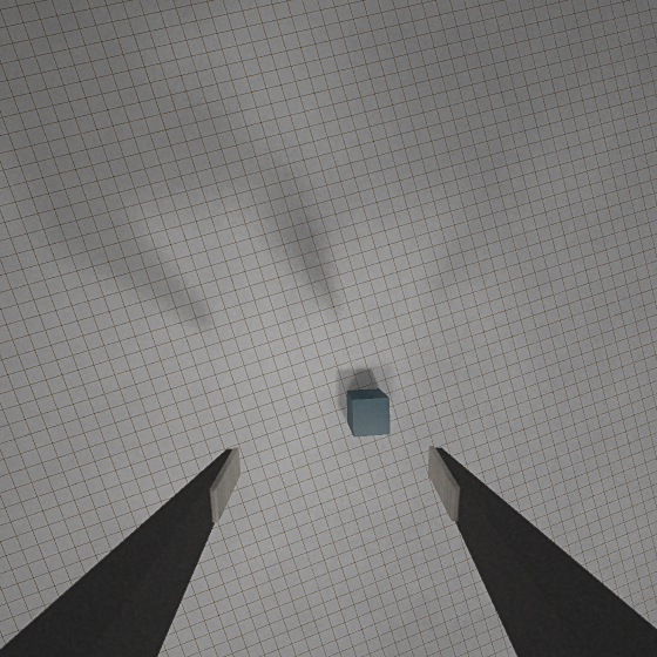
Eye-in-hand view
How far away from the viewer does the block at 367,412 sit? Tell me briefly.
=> 16.4 cm from the camera.
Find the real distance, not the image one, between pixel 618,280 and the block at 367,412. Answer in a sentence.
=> They're about 19.7 cm apart.
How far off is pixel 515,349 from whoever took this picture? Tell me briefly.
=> 19.4 cm or so.
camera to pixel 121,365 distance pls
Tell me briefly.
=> About 17.0 cm.
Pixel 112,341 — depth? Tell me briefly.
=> Estimated at 16.9 cm.
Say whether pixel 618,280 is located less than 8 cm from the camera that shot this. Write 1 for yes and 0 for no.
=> 0
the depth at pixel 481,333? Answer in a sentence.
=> It's about 19.1 cm away.
